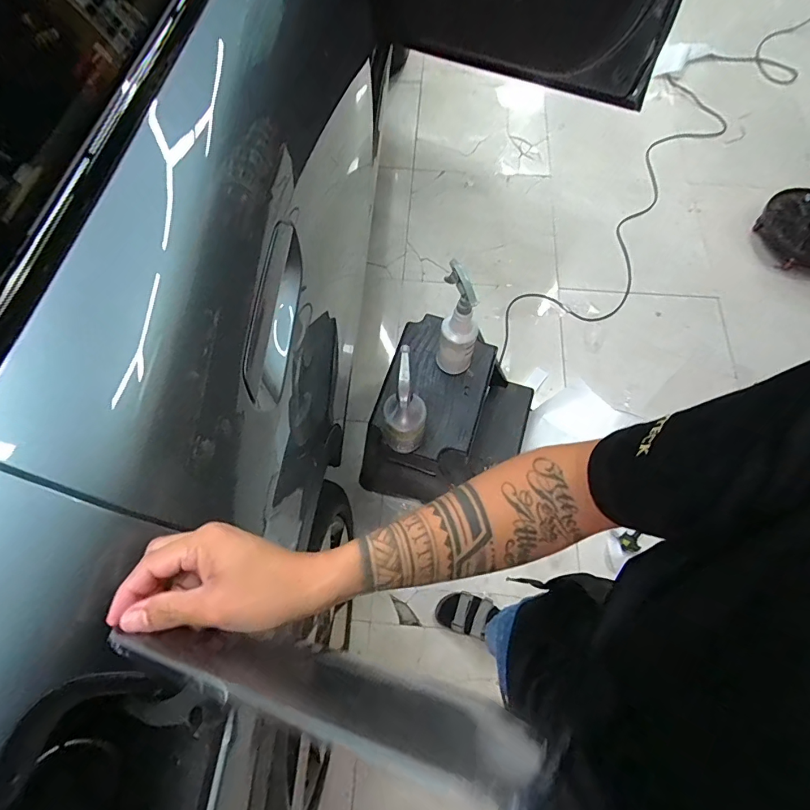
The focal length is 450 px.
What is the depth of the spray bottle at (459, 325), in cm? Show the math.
Opposite edges: (459, 264), (447, 374)
Real span ≈ 25.6 cm
Span in pixels = √((459 - 447)² + (374 - 264)²) = 111 px
Depth = focal length · real span / span in pixels = 450 · 25.6 / 111 = 103.8 cm
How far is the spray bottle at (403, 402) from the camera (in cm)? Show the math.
Opposite edges: (409, 346), (396, 452)
Real span ≈ 22.6 cm
Span in pixels = √((409 - 396)² + (452 - 346)²) = 107 px
Depth = focal length · real span / span in pixels = 450 · 22.6 / 107 = 95.0 cm
